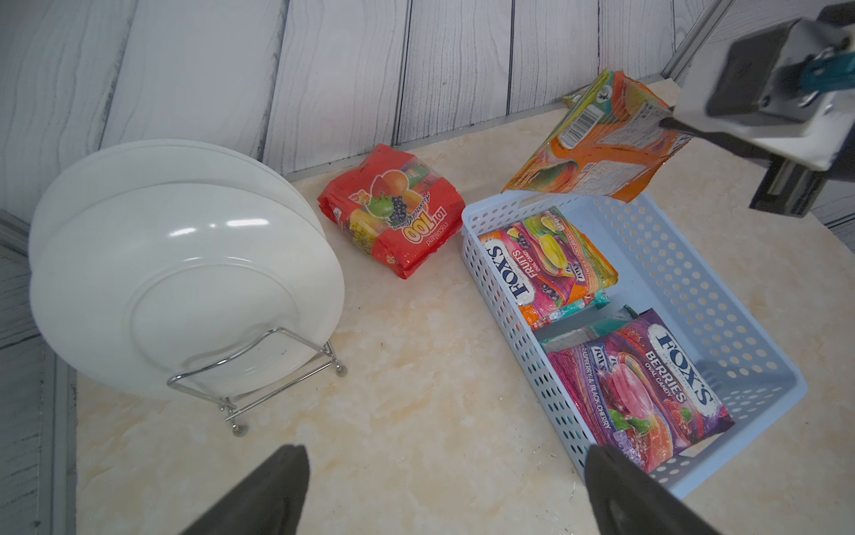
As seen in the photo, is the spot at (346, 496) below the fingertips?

Yes.

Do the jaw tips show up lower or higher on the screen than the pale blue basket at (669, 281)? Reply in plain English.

The jaw tips are lower in the frame.

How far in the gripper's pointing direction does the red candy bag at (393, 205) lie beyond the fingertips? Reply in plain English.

13.0 in in the pointing direction.

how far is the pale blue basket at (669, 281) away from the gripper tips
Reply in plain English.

The pale blue basket is 17.3 in away.

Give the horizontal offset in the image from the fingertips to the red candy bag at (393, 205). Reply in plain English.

Looks like 2.3 in to the left.

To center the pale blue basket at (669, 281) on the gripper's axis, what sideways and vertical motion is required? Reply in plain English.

Shift 12.2 in to the right and 3.6 in down.

